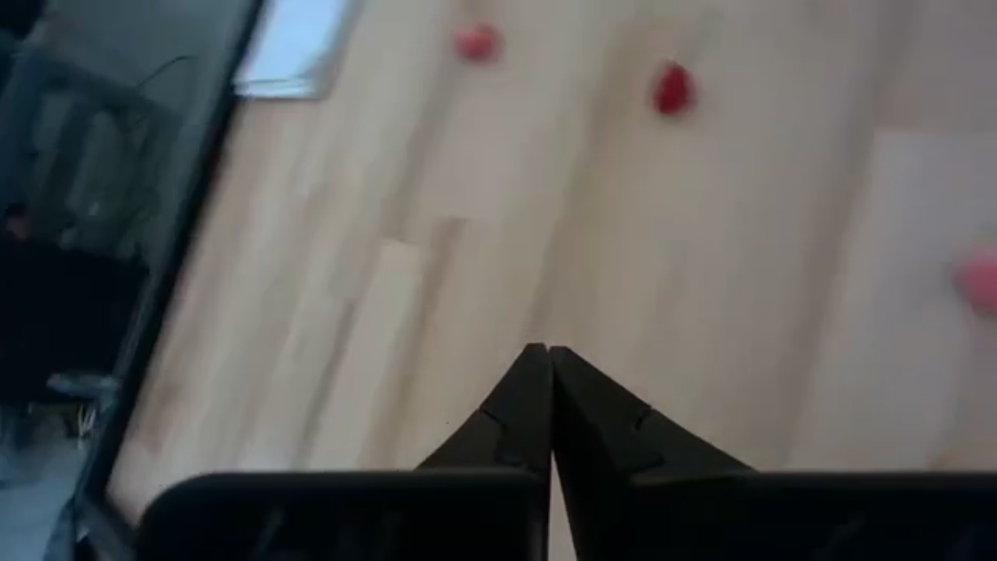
will need to grip the small red fruit near (676, 88), how wide is it
A. 38 mm
B. 22 mm

B

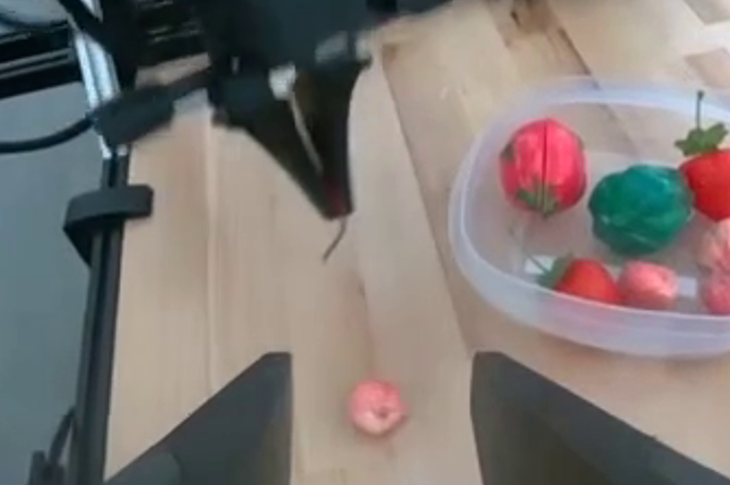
will need to grip the pink fruit near (377, 400), how wide is it
A. 54 mm
B. 26 mm

B

